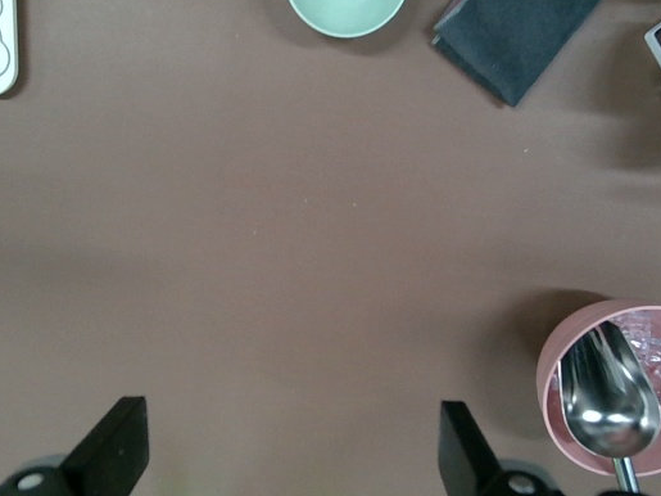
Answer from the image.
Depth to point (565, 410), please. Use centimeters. 53.4 centimeters
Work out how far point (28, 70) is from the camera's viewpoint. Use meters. 0.516 meters
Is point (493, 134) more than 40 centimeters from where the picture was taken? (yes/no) yes
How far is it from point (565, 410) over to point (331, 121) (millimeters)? 397 millimeters
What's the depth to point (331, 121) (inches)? 20.6 inches
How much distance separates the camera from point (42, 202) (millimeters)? 553 millimeters
